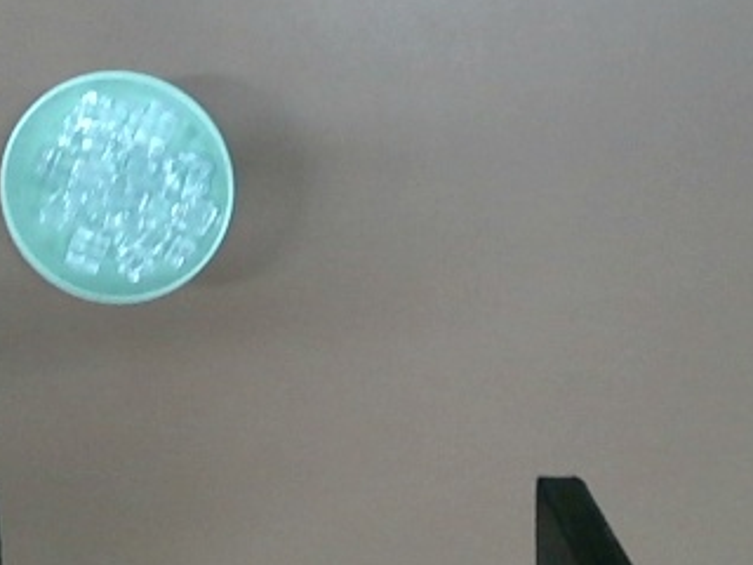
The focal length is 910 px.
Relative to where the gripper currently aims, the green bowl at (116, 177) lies eleven centimetres left and one centimetre up.
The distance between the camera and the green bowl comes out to fifty-five centimetres.
